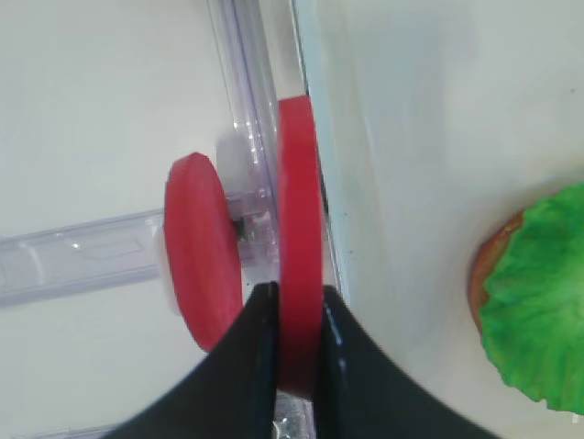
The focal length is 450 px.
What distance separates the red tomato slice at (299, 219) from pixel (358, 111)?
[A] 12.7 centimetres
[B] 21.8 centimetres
A
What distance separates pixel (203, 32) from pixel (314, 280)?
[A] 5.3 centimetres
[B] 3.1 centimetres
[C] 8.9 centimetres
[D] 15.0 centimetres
D
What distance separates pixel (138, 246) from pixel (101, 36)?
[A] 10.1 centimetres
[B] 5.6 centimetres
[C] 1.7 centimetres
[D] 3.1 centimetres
A
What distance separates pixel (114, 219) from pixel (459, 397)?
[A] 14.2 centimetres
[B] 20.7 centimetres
B
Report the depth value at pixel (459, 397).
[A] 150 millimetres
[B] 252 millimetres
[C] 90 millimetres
B
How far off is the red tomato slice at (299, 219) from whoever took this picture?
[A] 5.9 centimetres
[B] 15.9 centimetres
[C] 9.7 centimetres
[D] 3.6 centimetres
C
